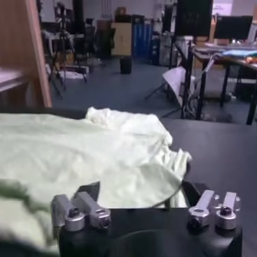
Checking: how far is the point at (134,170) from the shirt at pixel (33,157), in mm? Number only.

175

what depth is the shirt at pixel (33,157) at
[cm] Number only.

37.6

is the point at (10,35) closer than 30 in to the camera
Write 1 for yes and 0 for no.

0

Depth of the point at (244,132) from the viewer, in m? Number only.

0.495

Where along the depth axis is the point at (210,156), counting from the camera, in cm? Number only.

40.4

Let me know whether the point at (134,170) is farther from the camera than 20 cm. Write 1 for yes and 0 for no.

1

